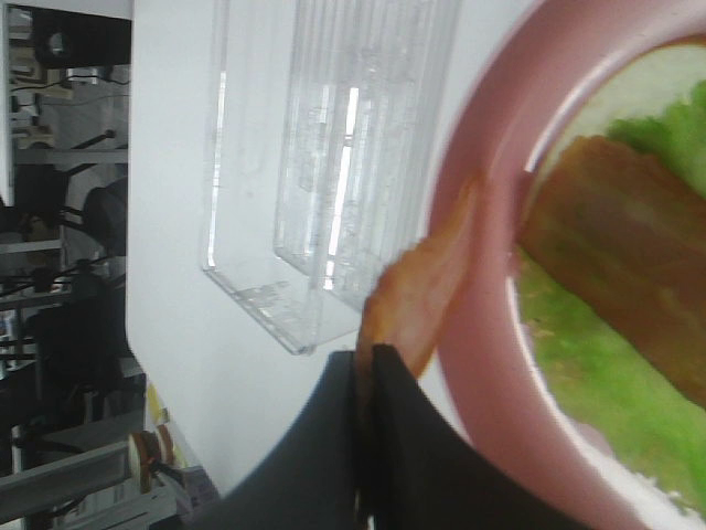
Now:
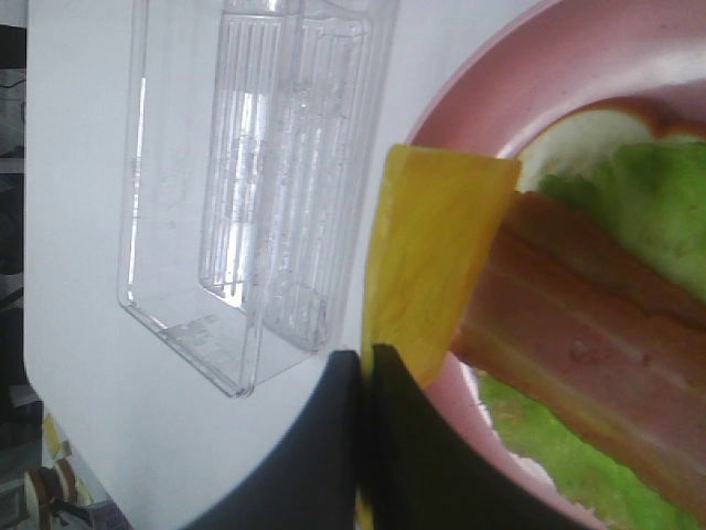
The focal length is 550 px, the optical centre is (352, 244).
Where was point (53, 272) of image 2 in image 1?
[151, 245]
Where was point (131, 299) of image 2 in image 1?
[212, 264]
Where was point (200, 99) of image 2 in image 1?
[277, 73]
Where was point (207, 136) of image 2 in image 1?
[283, 108]
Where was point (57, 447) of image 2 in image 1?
[158, 414]
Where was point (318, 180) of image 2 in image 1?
[384, 145]
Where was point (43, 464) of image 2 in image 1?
[145, 428]
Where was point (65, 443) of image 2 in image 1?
[164, 410]
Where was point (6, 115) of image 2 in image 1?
[121, 110]
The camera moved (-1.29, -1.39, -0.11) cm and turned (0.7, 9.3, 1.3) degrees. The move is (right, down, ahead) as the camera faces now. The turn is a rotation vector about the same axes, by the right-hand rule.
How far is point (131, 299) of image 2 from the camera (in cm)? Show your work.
Same point in image 1: (212, 264)
Lens distortion: small
With the camera's turn undone = (212, 264) rotated by (-0.7, -9.3, -1.3) degrees = (112, 276)
Disparity in y = 276 - 299 = -23 px
Pixels from centre = 276 - 244 = 32 px
Depth = (focal length * move down - pixels from centre * move ahead) / disparity = (550 * (-1.39) - 32 * (-0.11)) / (-23) = (-764.5 - (-3.52)) / (-23) = -760.98 / (-23) = 33.1 cm
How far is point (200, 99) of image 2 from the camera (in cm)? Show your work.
Same point in image 1: (277, 73)
Lens distortion: small
With the camera's turn undone = (277, 73) rotated by (-0.7, -9.3, -1.3) degrees = (180, 77)
Disparity in y = 77 - 99 = -22 px
Pixels from centre = 77 - 244 = -167 px
Depth = (focal length * move down - pixels from centre * move ahead) / disparity = (550 * (-1.39) - (-167) * (-0.11)) / (-22) = (-764.5 - 18.37) / (-22) = -782.87 / (-22) = 35.6 cm
